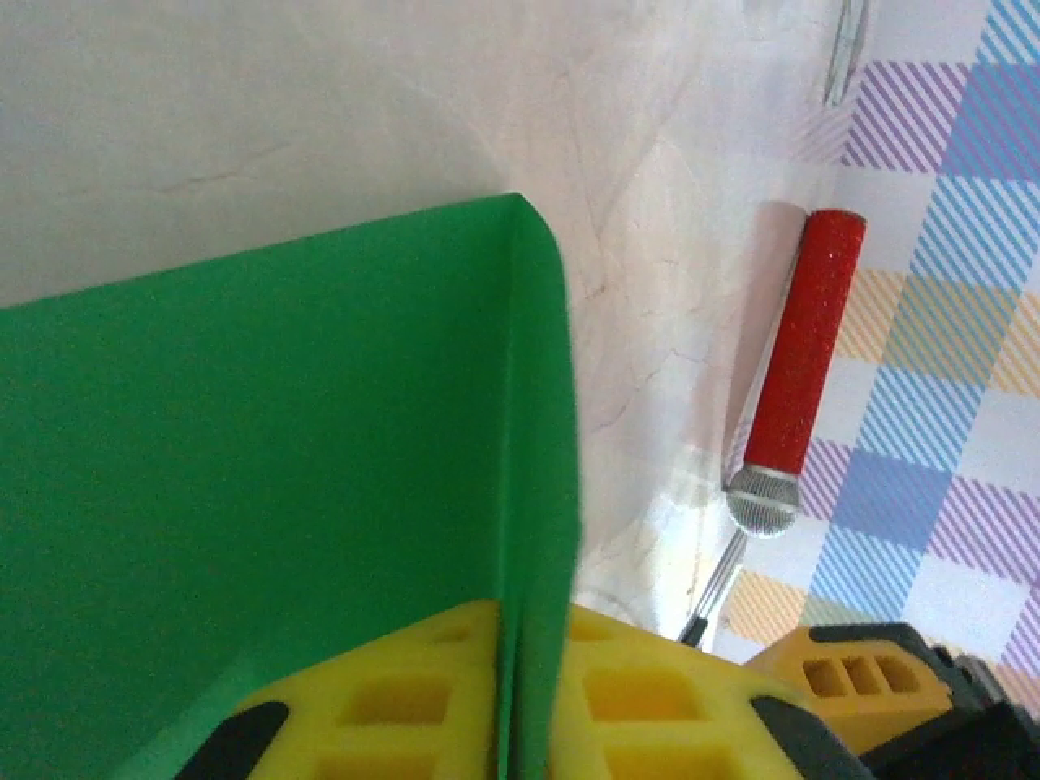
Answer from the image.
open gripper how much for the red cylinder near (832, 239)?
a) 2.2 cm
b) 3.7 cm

b)

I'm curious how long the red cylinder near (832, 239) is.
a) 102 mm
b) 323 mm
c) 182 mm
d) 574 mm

c)

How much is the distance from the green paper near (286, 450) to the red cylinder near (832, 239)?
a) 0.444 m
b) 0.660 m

a)

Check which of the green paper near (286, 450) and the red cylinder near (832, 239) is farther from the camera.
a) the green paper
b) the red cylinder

b)

